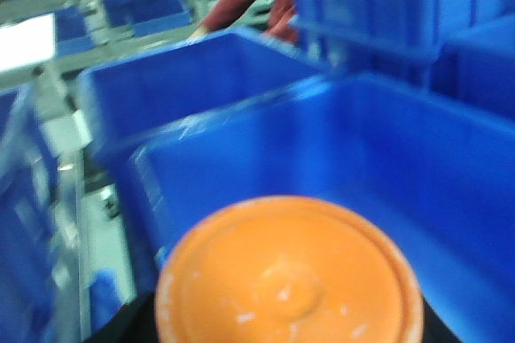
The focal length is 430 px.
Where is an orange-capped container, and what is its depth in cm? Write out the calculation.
Position in the image: (290, 309)
Edges: (156, 311), (422, 311)
Size in pixels = 422 - 156 = 266 px
Real size ≈ 5.0 cm
Depth = focal length * real size / size in pixels = 430 * 5.0 / 266 = 8.1 cm
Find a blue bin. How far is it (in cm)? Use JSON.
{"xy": [464, 185], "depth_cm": 47.7}
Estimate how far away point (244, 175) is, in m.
0.588
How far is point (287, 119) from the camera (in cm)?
58.2
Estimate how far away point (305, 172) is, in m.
0.629
